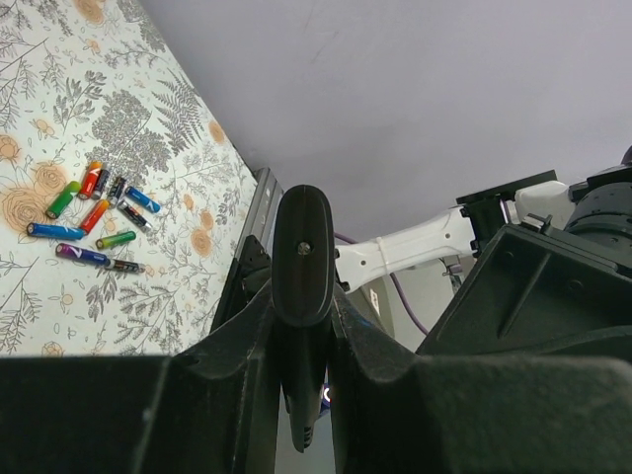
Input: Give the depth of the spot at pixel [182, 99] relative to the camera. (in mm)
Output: 569 mm.
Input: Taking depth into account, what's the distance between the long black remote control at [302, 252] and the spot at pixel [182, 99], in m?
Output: 0.558 m.
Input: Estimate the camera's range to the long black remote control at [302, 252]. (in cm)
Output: 8.7 cm.
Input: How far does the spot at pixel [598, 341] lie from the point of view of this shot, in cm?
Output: 14.9 cm.
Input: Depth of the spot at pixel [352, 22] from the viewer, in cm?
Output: 57.6 cm.
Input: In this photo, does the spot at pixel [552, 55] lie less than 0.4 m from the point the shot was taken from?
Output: Nope.
